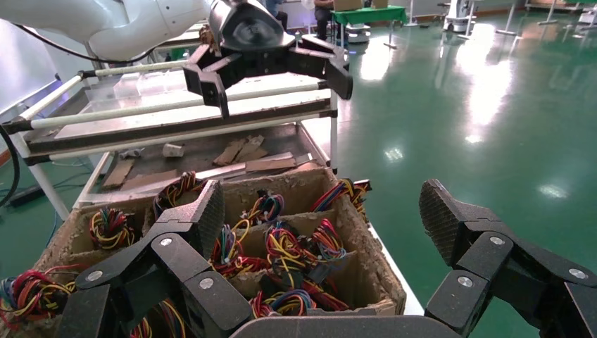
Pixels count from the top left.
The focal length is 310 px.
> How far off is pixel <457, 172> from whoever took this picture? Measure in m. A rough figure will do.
The camera is 2.16 m from pixel <457, 172>.
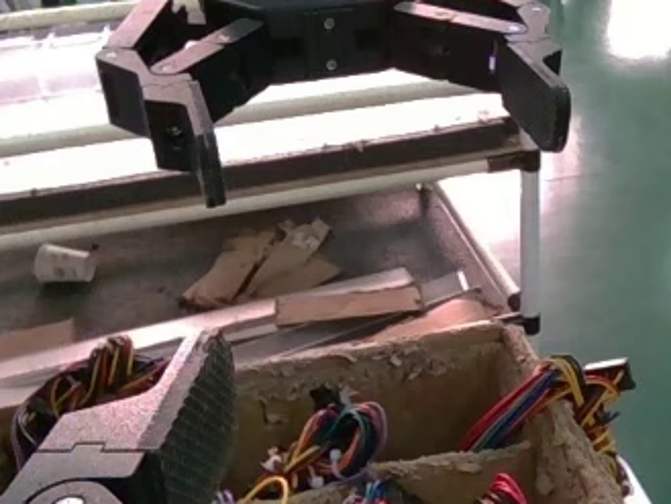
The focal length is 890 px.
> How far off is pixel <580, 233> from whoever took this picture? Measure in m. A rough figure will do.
The camera is 2.61 m from pixel <580, 233>.
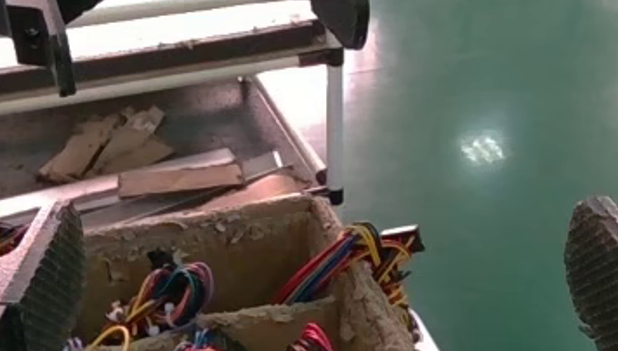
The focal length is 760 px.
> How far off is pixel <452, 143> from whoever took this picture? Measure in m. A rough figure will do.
The camera is 2.52 m from pixel <452, 143>.
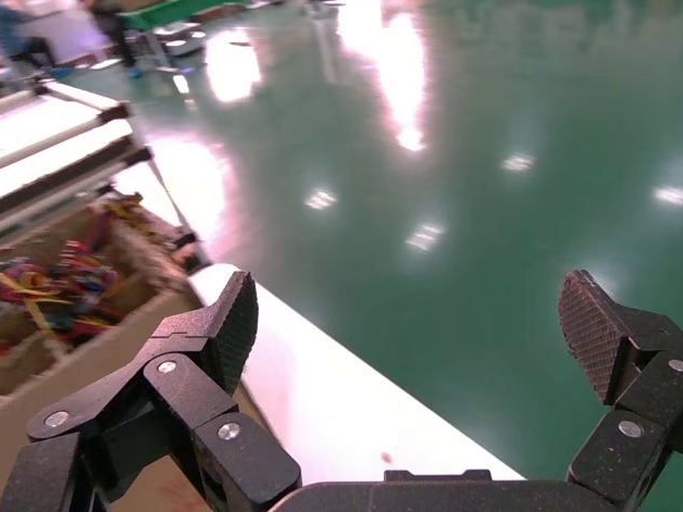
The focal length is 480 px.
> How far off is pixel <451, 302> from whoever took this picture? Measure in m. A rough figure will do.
The camera is 1.62 m from pixel <451, 302>.
